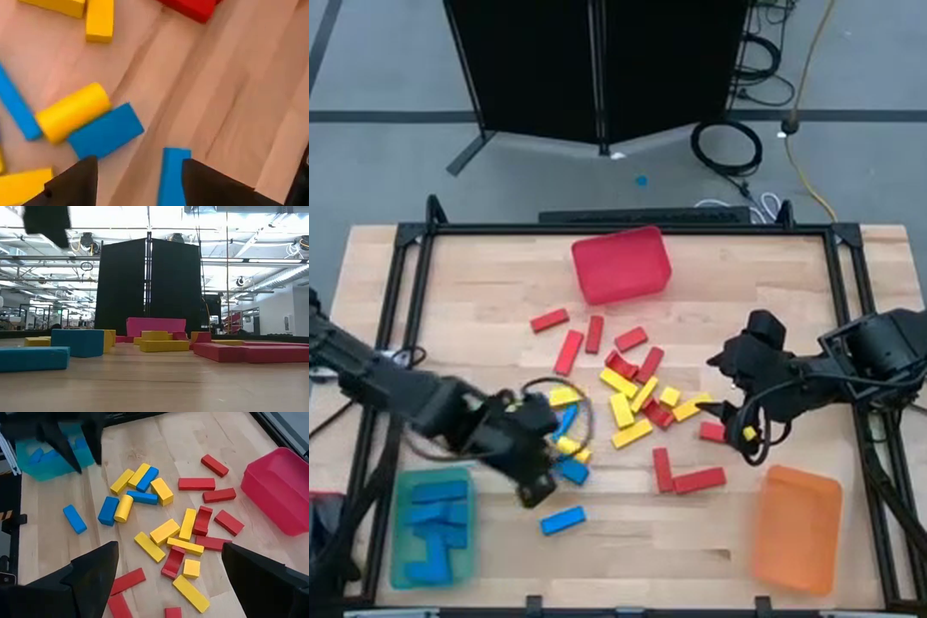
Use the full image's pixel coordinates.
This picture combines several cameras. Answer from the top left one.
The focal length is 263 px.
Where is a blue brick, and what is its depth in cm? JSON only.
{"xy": [105, 131], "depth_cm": 22.2}
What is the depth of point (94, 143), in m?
0.220
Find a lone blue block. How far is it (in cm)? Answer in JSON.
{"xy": [173, 185], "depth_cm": 24.9}
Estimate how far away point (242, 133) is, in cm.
28.5
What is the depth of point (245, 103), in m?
0.288
